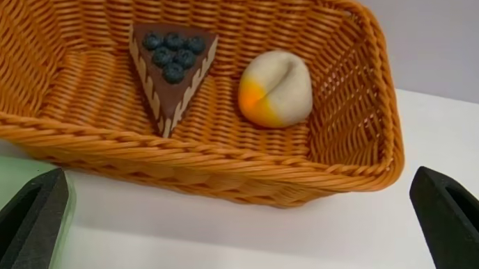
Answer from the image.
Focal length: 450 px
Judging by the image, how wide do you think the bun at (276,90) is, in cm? roughly 5.9 centimetres
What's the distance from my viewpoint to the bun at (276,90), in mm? Looks like 365 millimetres.
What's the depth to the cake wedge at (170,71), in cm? Its depth is about 33.7 centimetres.
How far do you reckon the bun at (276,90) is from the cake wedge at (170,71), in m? Close to 0.089 metres.
